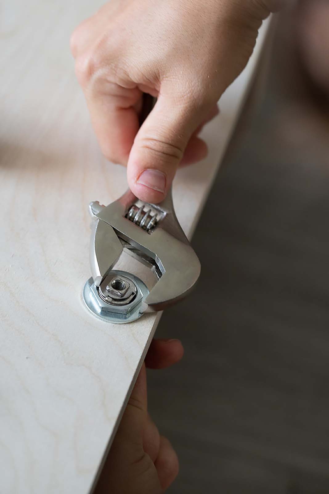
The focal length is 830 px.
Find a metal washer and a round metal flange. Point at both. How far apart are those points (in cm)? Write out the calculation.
Metal washer: pixel (106, 307), depth: about 39.1 cm
Round metal flange: pixel (116, 306), depth: about 39.3 cm
Difference in the image plane: about 0.5 cm
Depth difference = 39.3 - 39.1 = 0.2 cm
Distance = sqrt(difference in the image plane^2 + depth difference^2) = sqrt(0.5^2 + 0.2^2) = 0.5 cm
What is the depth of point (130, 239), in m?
0.416
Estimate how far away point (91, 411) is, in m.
0.357
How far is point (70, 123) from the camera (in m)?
0.516
